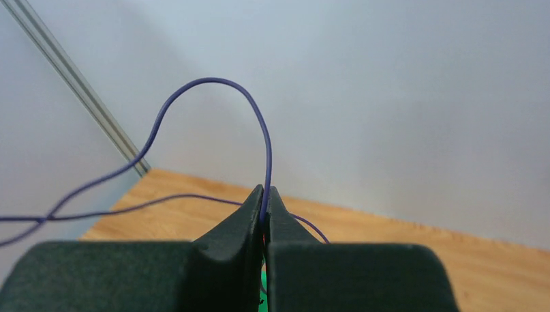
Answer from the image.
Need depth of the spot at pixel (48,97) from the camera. That's 0.647 meters.
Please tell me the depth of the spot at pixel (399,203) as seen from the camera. It's about 0.457 meters away.
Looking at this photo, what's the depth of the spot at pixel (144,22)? Close to 0.461 meters.
